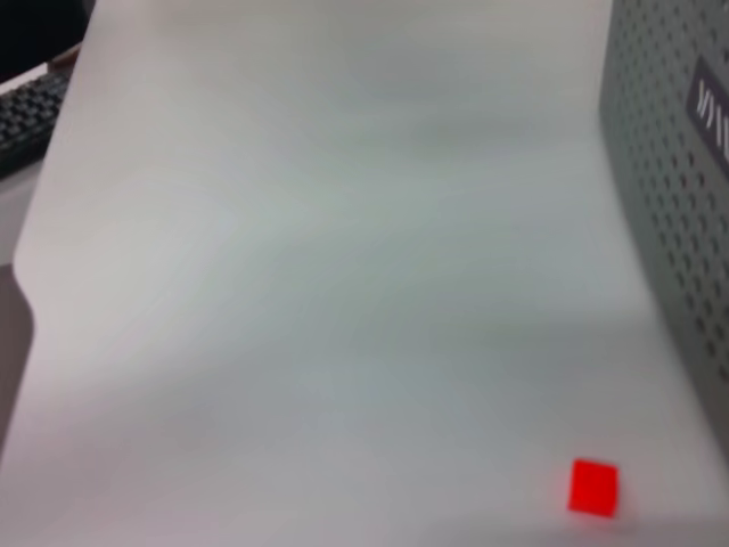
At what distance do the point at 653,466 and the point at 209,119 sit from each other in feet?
0.994

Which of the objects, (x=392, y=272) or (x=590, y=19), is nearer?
(x=392, y=272)

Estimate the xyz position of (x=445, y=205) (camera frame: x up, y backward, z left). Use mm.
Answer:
(36, -344, -37)

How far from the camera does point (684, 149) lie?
0.782 feet

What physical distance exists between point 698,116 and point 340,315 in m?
0.163

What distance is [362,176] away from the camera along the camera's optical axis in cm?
36.6

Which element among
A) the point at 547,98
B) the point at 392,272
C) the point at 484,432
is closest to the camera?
the point at 484,432

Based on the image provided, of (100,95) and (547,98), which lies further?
(100,95)

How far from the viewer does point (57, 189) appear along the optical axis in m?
0.392

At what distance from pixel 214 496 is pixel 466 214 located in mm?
172

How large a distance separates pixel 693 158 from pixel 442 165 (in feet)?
0.480

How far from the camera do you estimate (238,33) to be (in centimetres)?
46.8

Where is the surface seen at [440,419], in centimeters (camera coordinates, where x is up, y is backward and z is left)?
(-5.6, -27.4, -2.7)

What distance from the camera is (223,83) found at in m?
0.434

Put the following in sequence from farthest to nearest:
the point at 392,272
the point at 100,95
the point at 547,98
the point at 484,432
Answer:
the point at 100,95
the point at 547,98
the point at 392,272
the point at 484,432

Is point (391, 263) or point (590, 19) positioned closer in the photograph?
point (391, 263)

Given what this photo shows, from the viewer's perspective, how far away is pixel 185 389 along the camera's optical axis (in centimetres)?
29.8

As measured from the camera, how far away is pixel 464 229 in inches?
13.11

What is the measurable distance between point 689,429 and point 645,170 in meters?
0.101

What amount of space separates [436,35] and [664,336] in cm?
24.5

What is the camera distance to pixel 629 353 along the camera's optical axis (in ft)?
0.921

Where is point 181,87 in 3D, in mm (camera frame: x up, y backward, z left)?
(120, -437, 119)

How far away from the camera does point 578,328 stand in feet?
0.955
